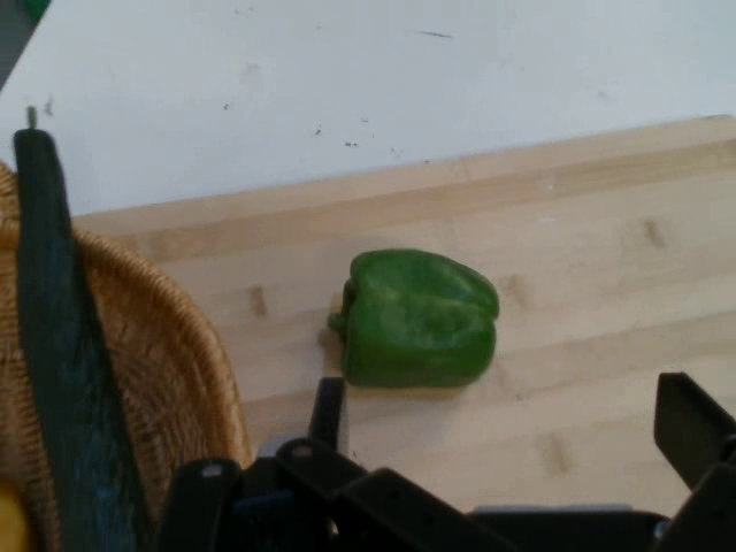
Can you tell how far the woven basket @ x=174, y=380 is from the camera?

368 millimetres

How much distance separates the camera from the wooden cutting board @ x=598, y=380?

394 millimetres

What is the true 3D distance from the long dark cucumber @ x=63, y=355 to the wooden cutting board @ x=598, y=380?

278 millimetres

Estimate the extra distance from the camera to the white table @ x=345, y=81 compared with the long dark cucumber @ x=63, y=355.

204 millimetres

